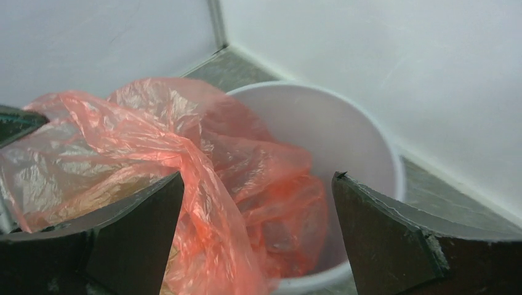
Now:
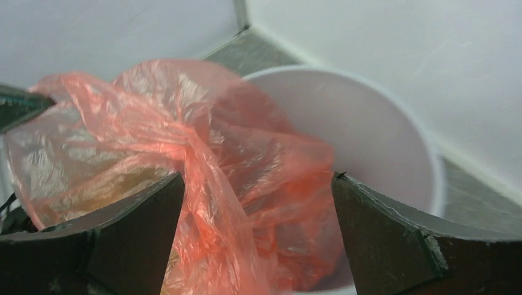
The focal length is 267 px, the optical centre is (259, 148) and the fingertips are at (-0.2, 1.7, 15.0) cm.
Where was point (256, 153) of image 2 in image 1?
[242, 159]
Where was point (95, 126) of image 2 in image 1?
[94, 139]
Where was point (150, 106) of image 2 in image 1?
[145, 119]
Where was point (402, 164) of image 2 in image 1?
[369, 167]
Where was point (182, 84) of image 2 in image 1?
[173, 99]
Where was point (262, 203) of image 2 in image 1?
[250, 203]
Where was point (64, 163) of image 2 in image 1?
[57, 177]
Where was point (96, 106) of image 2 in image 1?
[95, 121]
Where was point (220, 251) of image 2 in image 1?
[216, 244]
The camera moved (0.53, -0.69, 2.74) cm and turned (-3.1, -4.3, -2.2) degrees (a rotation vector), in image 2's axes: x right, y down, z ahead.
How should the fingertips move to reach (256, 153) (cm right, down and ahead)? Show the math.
In image 1: (242, 159)
Lens distortion: small
Without the rotation = (242, 159) rotated by (3.1, 4.3, 2.2) degrees = (262, 144)
Disparity in y = 144 - 153 = -9 px, too small to triangulate
Estimated depth ≈ 24.9 cm
Right of the camera = (x - centre x) · depth / focal length = (256 - 259) · 24.9 / 267 = -0.3 cm
Down from the camera = (y - centre y) · depth / focal length = (153 - 148) · 24.9 / 267 = 0.5 cm
From the fingertips = (right, down, depth) - fingertips = (-0.3, 0.5, 24.9) - (-0.2, 1.7, 15.0) = (-0.1, -1.2, 9.9) cm
Would closing now pinch that exact spot? no
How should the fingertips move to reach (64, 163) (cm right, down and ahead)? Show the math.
In image 1: (57, 177)
Lens distortion: small
Without the rotation = (57, 177) rotated by (3.1, 4.3, 2.2) degrees = (87, 154)
Disparity in x = 87 - 64 = 23 px
Pixels from centre = 87 - 259 = -172 px
Depth = (focal length · move right - pixels from centre · move ahead) / disparity = (267 · 0.53 - (-172) · 2.74) / 23 = (141.51 - (-471.28)) / 23 = 612.79 / 23 = 26.6 cm
Right of the camera ≈ -19.7 cm
Down from the camera ≈ 1.5 cm
From the fingertips = (right, down, depth) - fingertips = (-19.7, 1.5, 26.6) - (-0.2, 1.7, 15.0) = (-19.5, -0.2, 11.6) cm
Would closing now pinch that exact spot? no
